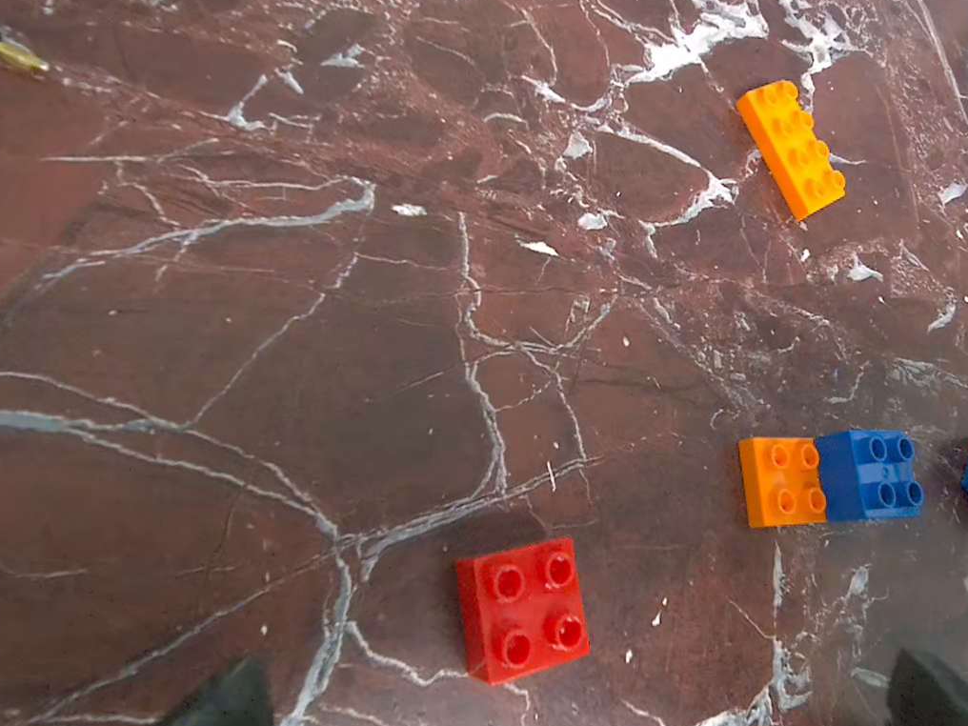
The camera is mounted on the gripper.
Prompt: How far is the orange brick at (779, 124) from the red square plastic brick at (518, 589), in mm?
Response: 237 millimeters

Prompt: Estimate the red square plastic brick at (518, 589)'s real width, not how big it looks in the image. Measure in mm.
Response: 34 millimeters

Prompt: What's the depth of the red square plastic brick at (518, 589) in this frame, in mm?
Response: 180 millimeters

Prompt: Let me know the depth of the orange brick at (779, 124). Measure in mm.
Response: 311 millimeters

